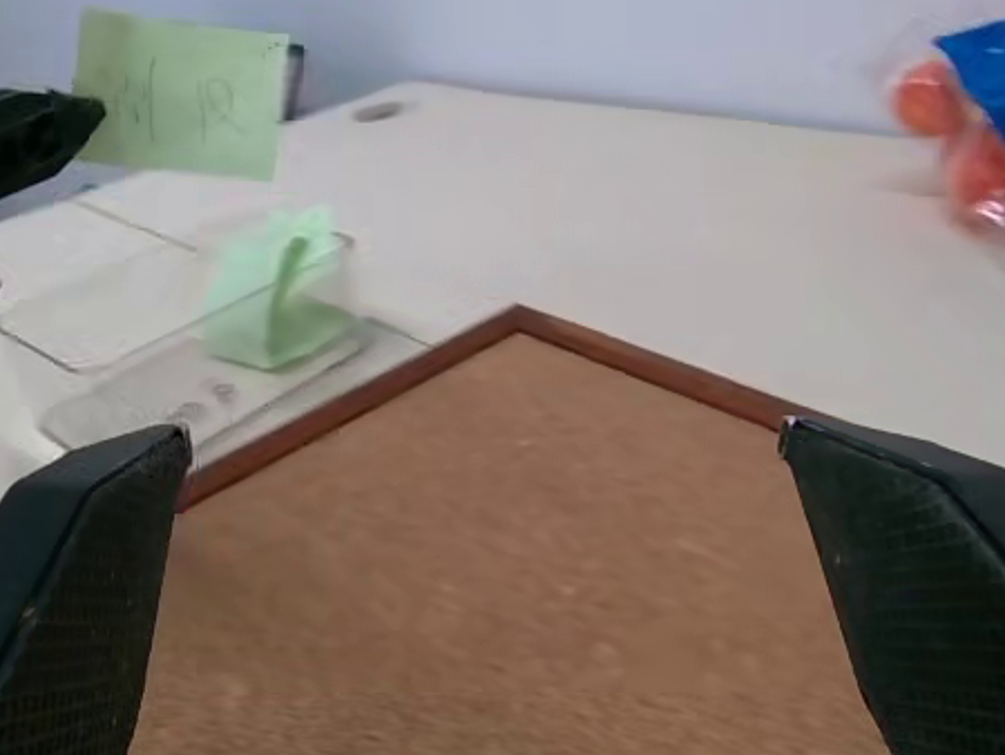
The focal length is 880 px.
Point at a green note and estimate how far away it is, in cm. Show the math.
Pixel: (190, 92)
Opposite edges: (73, 83), (279, 108)
Size in the image = √((279 − 73)² + (108 − 83)²) = 208 px
Actual size ≈ 7.1 cm
Depth = focal length × actual size ÷ size in the image = 880 × 7.1 ÷ 208 = 30.0 cm
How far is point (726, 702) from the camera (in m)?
0.216
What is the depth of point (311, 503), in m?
0.312
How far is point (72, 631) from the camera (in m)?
0.067
